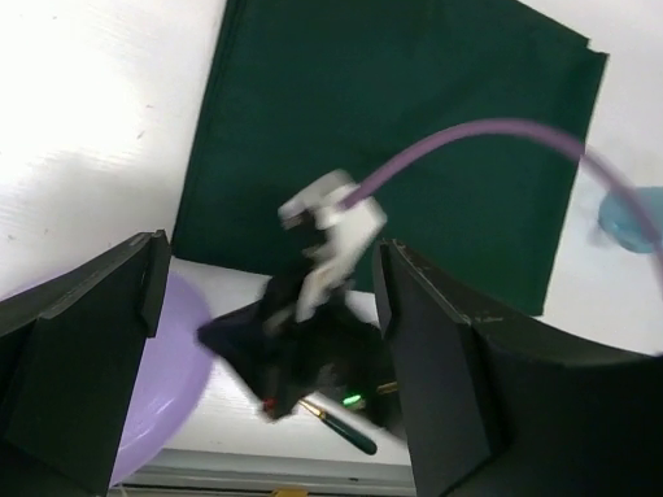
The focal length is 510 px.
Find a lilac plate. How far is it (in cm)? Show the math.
Location: (174, 354)
Endpoints: (151, 460), (196, 288)
Apparent size = sqrt((196 - 151)**2 + (460 - 288)**2) = 178 px
Actual size ~ 14.7 cm
Depth = focal length * actual size / apparent size = 510 * 14.7 / 178 = 42.1 cm
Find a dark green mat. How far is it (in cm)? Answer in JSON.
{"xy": [392, 108], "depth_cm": 52.4}
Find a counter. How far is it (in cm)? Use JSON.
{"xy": [3, 69], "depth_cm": 39.6}
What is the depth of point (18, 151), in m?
0.40
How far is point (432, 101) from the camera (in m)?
0.54
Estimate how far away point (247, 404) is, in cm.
49.7
